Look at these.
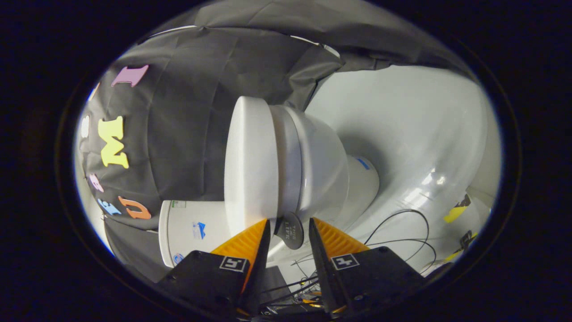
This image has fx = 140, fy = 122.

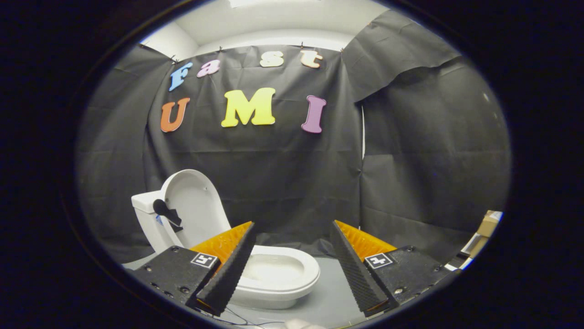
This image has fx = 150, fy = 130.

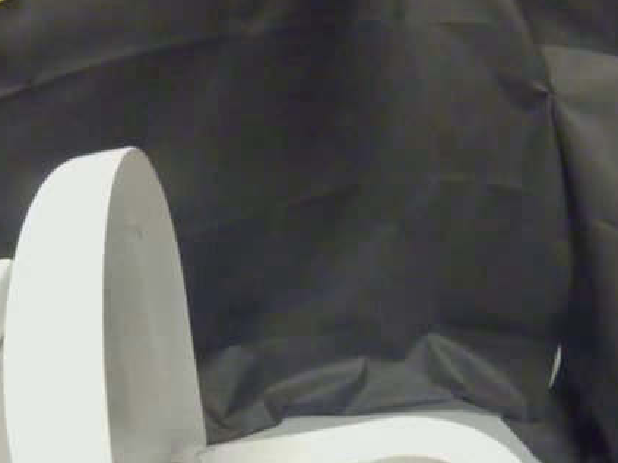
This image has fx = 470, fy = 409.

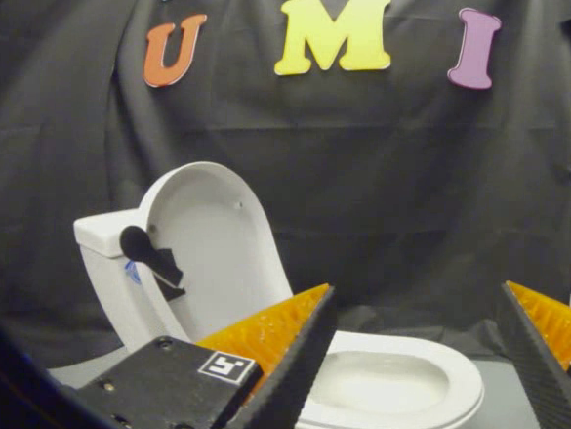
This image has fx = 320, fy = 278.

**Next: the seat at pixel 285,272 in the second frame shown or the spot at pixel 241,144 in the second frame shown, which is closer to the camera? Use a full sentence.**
That would be the seat at pixel 285,272 in the second frame shown.

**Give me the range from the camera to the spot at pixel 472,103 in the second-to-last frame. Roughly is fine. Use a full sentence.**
The spot at pixel 472,103 in the second-to-last frame sits about 0.94 meters away.

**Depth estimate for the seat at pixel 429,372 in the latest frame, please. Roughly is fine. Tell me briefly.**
Approximately 0.49 meters.

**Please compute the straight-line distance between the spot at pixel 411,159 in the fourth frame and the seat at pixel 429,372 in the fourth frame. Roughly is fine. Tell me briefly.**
0.74 meters or so.

